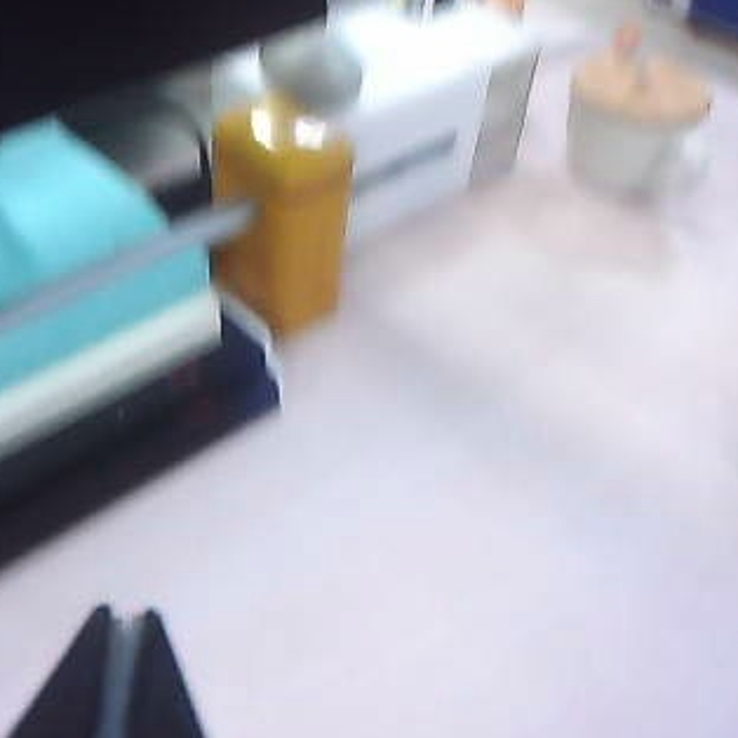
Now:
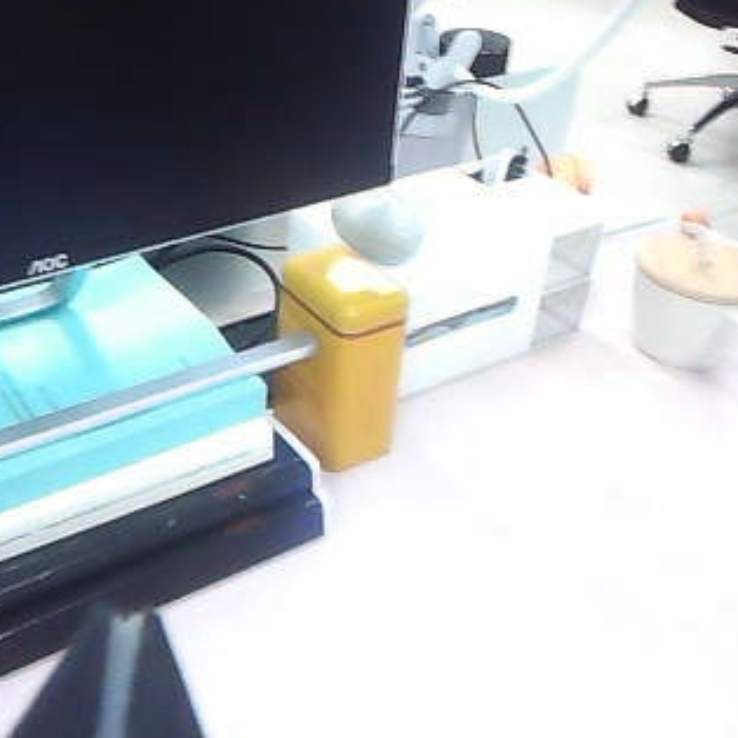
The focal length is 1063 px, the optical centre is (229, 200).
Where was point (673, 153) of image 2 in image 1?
out of view
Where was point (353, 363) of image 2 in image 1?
[298, 220]
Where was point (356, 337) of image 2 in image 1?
[299, 193]
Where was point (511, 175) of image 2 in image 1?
[438, 4]
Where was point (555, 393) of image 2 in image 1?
[500, 232]
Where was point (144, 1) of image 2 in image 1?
out of view
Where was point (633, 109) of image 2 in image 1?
out of view
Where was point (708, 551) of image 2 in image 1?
[667, 382]
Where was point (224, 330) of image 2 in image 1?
[156, 196]
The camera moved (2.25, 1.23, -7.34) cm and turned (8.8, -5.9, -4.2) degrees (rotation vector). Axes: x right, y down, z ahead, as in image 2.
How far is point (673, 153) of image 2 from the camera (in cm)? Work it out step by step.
Same point in image 1: out of view, so can't triangulate
Depth by eye ≈ 323.7 cm
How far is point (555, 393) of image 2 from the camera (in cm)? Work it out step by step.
Same point in image 1: (500, 232)
Lens distortion: small
With the camera's turn undone = (500, 232) rotated by (-8.8, 5.9, 4.2) degrees = (617, 426)
Parallax in x = 617 − 555 = 62 px
Pixels from centre = 617 − 229 = 388 px
Depth = (focal length × move right − pixels from centre × move ahead) ÷ parallax = (1063 × 2.25 − 388 × (-7.34)) ÷ 62 = (2391.75 − (-2847.92)) ÷ 62 = 5239.67 ÷ 62 = 84.5 cm
